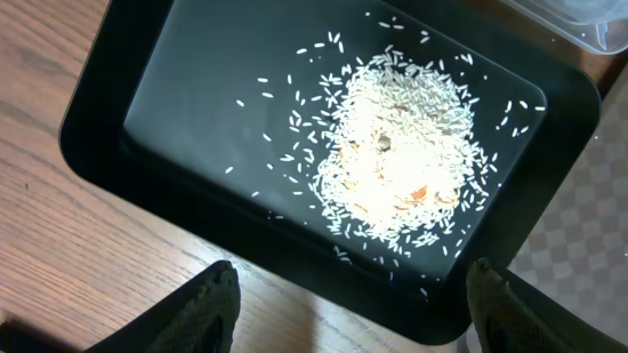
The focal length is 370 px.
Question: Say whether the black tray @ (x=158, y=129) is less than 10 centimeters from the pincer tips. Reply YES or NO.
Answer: NO.

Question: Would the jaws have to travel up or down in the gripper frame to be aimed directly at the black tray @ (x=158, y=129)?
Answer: Down.

